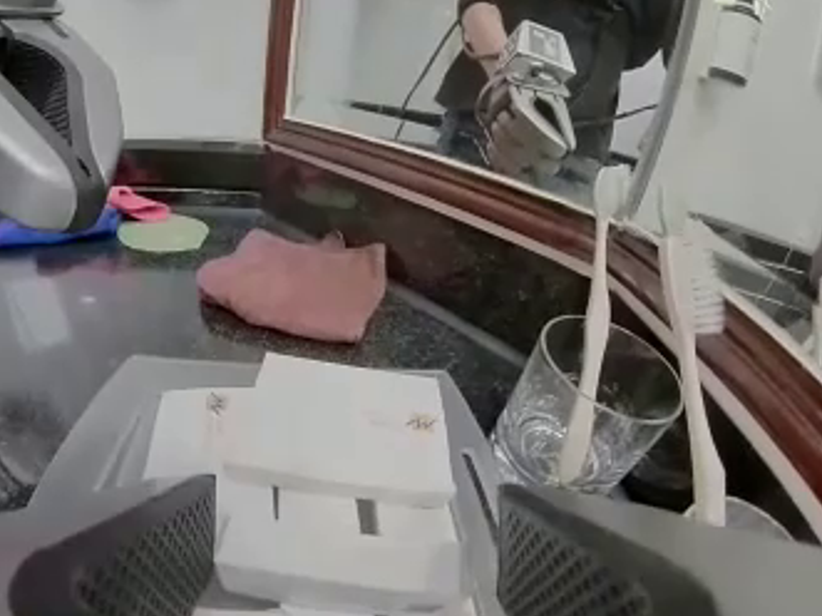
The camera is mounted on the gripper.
Estimate the physical length of the white toiletry packet at column 319, row 428 from the picture. Give it in inches. Reply in plain English.
Roughly 3.5 inches at its longest.
I'd like the distance from the camera to the white toiletry packet at column 319, row 428. Give it in inches. Reply in plain English.
5.8 inches.
